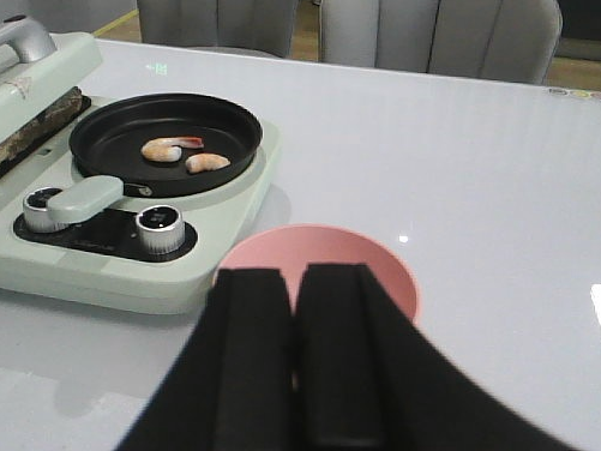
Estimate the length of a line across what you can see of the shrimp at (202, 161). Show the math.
True size ≈ 3.4 cm
Edge pixels: (186, 165), (225, 158)
Size in pixels = √((225 − 186)² + (165 − 158)²) = 40 px
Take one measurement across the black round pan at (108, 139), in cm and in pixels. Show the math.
True size ≈ 15.8 cm
Edge pixels: (70, 145), (258, 145)
Size in pixels = 258 − 70 = 188 px
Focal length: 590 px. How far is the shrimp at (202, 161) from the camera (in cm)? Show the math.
Depth = focal length × true size / size in pixels = 590 × 3.4 / 40 = 50.1 cm
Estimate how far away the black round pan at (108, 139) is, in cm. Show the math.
Depth = focal length × true size / size in pixels = 590 × 15.8 / 188 = 49.6 cm
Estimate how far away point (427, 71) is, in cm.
132.9
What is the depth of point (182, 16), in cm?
178.7
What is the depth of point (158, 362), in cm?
39.8
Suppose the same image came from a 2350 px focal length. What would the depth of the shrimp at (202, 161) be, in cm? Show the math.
Depth = focal length × true size / size in pixels = 2350 × 3.4 / 40 = 199.8 cm
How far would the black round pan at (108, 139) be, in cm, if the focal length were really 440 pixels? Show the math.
Depth = focal length × true size / size in pixels = 440 × 15.8 / 188 = 37.0 cm
